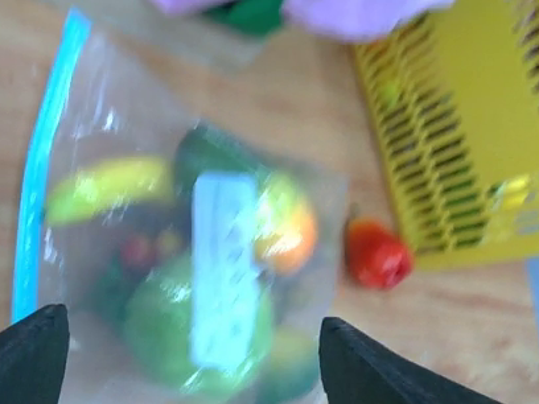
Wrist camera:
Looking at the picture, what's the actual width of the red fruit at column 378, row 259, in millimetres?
63mm
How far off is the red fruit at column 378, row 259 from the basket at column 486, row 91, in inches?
8in
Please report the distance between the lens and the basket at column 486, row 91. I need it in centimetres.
50cm
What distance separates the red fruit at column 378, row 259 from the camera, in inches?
20in
